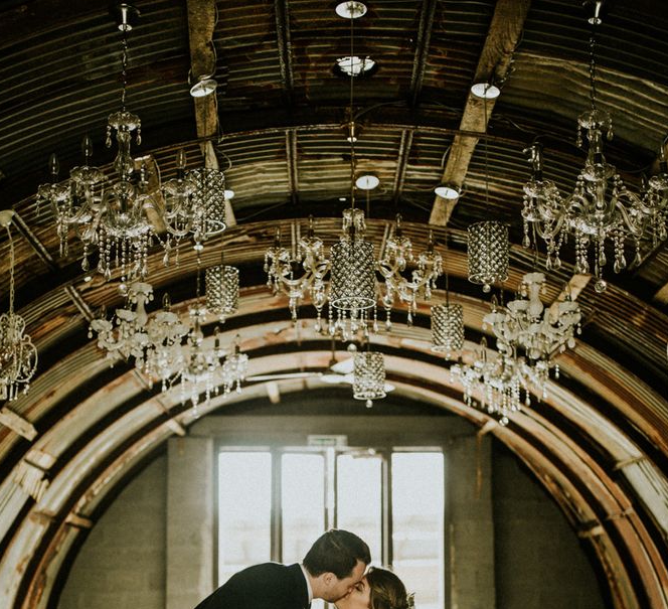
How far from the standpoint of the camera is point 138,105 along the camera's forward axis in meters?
7.73

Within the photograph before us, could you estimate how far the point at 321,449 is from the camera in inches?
750

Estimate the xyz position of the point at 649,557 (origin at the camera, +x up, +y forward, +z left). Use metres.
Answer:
(-3.26, 14.30, -4.07)

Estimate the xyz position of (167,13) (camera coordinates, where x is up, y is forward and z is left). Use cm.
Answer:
(173, 656, 99)

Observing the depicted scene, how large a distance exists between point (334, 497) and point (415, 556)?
1691mm

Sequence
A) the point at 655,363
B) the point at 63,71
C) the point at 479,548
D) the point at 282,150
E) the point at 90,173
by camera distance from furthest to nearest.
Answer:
the point at 479,548 → the point at 655,363 → the point at 282,150 → the point at 63,71 → the point at 90,173

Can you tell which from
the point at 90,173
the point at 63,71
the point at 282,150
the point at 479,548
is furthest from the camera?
the point at 479,548

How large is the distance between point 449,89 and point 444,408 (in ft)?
37.6

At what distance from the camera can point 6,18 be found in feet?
18.0

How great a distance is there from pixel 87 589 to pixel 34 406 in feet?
22.9

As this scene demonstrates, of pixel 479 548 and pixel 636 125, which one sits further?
pixel 479 548

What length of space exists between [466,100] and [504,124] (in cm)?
43

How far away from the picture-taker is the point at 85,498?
16.2 meters

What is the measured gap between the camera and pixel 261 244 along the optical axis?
11.1 m

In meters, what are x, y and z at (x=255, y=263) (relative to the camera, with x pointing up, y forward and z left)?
(0.44, 11.82, 0.85)

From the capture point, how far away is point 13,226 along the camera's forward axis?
28.1 ft

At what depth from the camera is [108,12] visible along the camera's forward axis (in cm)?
628

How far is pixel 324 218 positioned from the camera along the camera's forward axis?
33.0 ft

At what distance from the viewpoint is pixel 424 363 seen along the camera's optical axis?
1497 cm

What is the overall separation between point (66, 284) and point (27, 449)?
11.4 ft

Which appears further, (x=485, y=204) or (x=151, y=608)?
(x=151, y=608)

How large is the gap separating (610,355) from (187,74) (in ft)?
19.2
